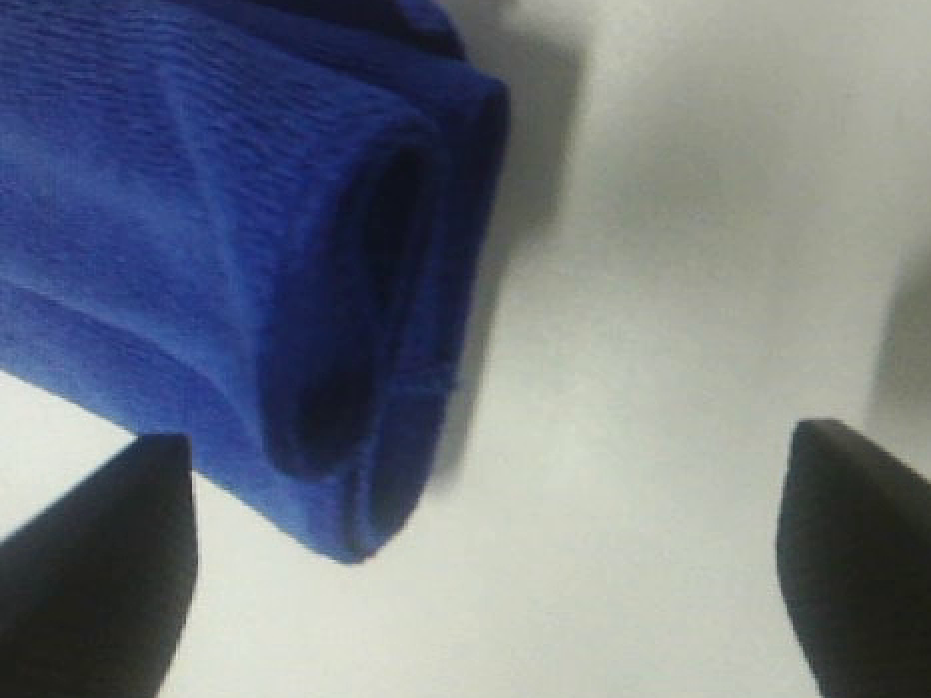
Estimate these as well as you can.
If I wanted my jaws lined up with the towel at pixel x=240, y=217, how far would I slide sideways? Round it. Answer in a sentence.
Compared with the fingertips, the towel at pixel x=240, y=217 sits off to the side by 0.03 m to the left.
